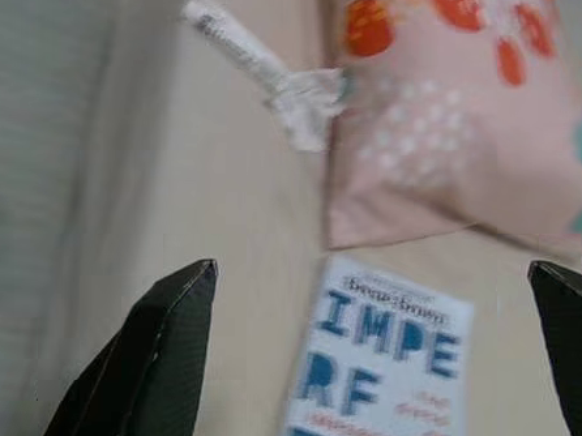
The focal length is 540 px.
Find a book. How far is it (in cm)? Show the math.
Pixel: (369, 415)
Opposite edges: (298, 369), (465, 416)
Size in pixels = sqrt((465 - 298)^2 + (416 - 369)^2) = 173 px
Actual size: about 15.2 cm
Distance = focal length * actual size / size in pixels = 540 * 15.2 / 173 = 47.4 cm
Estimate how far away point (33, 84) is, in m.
0.885
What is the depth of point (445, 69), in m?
0.525
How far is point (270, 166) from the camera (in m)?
0.513
